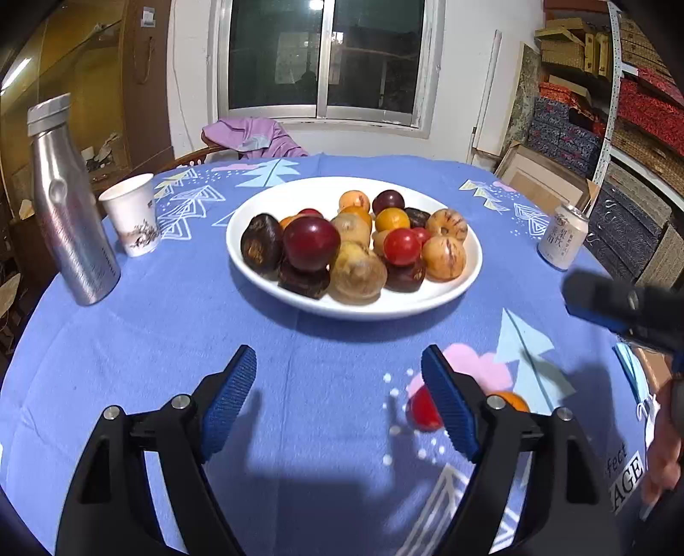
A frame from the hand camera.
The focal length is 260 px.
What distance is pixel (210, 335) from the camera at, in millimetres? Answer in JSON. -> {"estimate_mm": 181}
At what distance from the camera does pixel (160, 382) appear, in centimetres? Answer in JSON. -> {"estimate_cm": 14.5}
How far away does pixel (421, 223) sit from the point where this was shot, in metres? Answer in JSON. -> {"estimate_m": 0.277}
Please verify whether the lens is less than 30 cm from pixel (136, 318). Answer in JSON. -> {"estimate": true}
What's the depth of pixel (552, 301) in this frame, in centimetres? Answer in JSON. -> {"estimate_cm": 23.7}
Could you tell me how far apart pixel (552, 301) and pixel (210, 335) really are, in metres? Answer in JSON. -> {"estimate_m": 0.360}
